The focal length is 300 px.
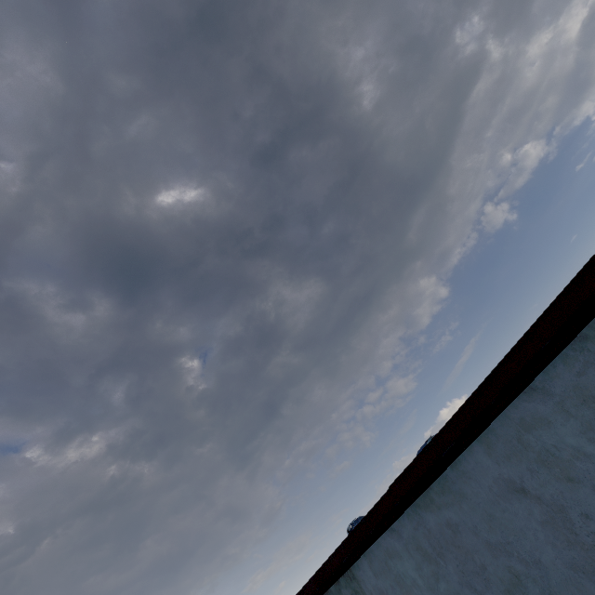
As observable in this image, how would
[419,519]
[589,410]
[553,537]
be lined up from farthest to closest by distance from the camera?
[419,519] → [553,537] → [589,410]

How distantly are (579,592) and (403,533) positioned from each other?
1.63 meters

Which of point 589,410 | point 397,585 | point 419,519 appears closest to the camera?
point 589,410

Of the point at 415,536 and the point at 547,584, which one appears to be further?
the point at 415,536

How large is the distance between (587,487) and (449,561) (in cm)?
168

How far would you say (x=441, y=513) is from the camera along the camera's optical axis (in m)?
3.21

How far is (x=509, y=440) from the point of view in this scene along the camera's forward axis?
107 inches

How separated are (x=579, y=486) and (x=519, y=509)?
0.56 metres

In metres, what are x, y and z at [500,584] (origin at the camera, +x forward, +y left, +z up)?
(2.77, -1.89, -2.67)

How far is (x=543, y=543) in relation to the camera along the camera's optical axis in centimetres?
253

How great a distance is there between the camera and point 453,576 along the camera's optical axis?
122 inches

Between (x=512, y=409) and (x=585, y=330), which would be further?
(x=512, y=409)

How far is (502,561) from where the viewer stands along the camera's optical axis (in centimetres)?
276

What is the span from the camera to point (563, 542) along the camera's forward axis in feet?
7.95

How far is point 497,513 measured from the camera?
279cm

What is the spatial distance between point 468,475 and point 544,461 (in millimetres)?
728

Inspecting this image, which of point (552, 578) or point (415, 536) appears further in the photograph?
point (415, 536)

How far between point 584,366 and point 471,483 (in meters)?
1.55

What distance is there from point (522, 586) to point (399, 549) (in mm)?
1337

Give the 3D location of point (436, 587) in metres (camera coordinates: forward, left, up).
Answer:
(3.25, -1.52, -3.16)

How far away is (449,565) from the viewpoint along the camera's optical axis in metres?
3.14

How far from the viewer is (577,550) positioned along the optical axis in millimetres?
2357

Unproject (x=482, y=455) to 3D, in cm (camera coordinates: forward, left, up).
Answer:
(289, -180, -153)
